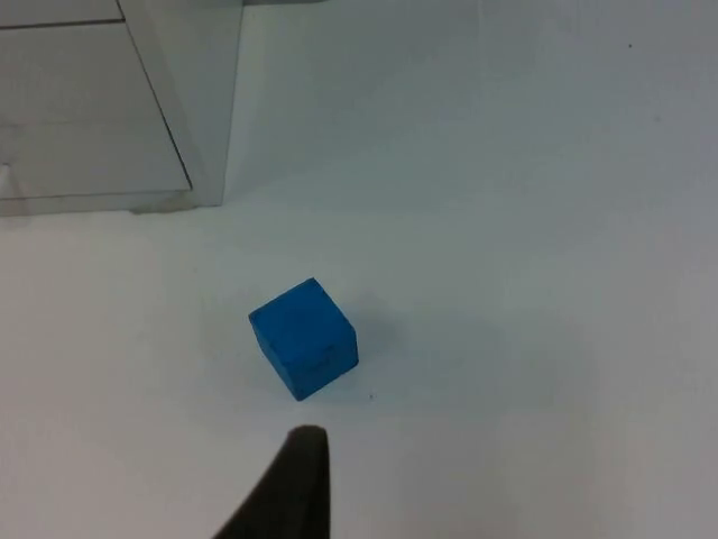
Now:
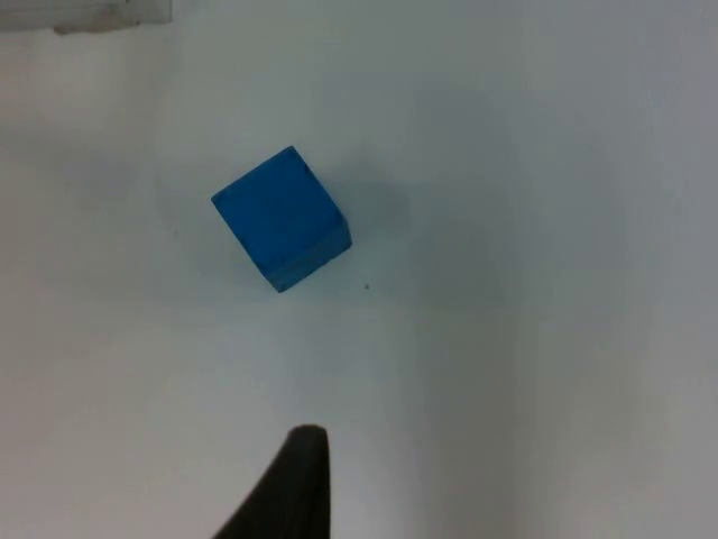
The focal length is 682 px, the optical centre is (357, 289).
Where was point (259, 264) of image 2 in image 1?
[285, 363]
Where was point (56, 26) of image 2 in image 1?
[133, 208]
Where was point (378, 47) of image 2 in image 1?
[379, 221]
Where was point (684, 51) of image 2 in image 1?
[614, 223]
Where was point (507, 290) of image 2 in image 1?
[489, 397]
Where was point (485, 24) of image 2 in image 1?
[460, 206]
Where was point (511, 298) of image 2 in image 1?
[492, 404]
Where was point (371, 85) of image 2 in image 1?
[374, 247]
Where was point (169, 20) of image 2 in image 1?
[221, 204]
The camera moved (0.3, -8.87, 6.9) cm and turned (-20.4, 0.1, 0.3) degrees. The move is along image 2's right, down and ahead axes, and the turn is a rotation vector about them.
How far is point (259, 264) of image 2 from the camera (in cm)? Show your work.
In image 1: (285, 363)
Lens distortion: small
Without the rotation = (285, 363) rotated by (20.4, -0.1, -0.3) degrees = (282, 117)
Parallax in y = 117 - 264 = -147 px
Pixels from centre = 117 - 289 = -172 px
Depth = (focal length · move down - pixels from centre · move ahead) / parallax = (682 · (-8.87) - (-172) · 6.9) / (-147) = (-6049.34 - (-1186.8)) / (-147) = -4862.54 / (-147) = 33.1 cm
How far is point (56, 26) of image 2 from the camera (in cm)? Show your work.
In image 1: (133, 208)
Lens distortion: small
Without the rotation = (133, 208) rotated by (20.4, -0.1, -0.3) degrees = (104, -60)
Parallax in y = -60 - 26 = -86 px
Pixels from centre = -60 - 289 = -349 px
Depth = (focal length · move down - pixels from centre · move ahead) / parallax = (682 · (-8.87) - (-349) · 6.9) / (-86) = (-6049.34 - (-2408.1)) / (-86) = -3641.24 / (-86) = 42.3 cm
